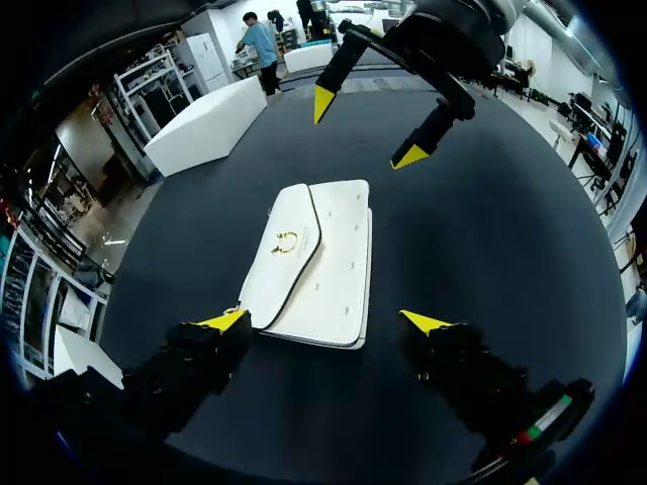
Question: What's the camera depth reading for pixel (305, 364)?
Answer: 21.2 centimetres.

Question: Please determine how far apart pixel (208, 334) and pixel (274, 379) are.
Answer: 18.5 centimetres.

Question: camera-to-pixel (494, 246) minus camera-to-pixel (292, 410)?
Answer: 5.4 centimetres.

Question: camera to pixel (208, 334) distance pls
Answer: 6.9 centimetres.

Question: Report the depth value at pixel (274, 379).
Answer: 20.6 centimetres.

Question: Could you work out the distance between pixel (305, 364) and pixel (303, 278)?
Answer: 10.1 centimetres.

Question: How far back from the lens is pixel (303, 278)?
Answer: 21.3 centimetres.

Question: depth from camera for pixel (251, 166)
Answer: 45.6 centimetres.

